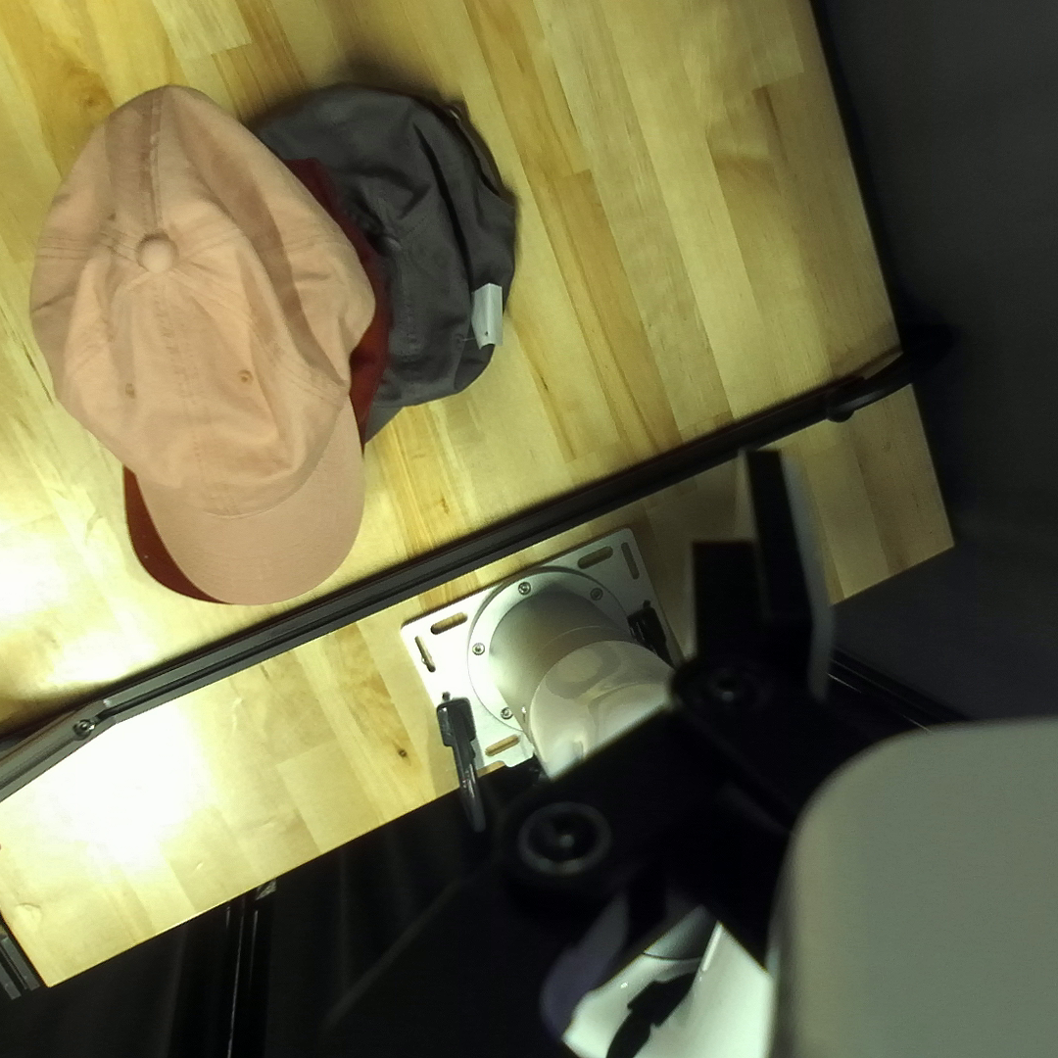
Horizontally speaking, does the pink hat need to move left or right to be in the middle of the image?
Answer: Right.
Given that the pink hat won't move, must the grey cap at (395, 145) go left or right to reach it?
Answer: Left.
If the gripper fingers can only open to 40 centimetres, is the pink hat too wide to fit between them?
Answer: No.
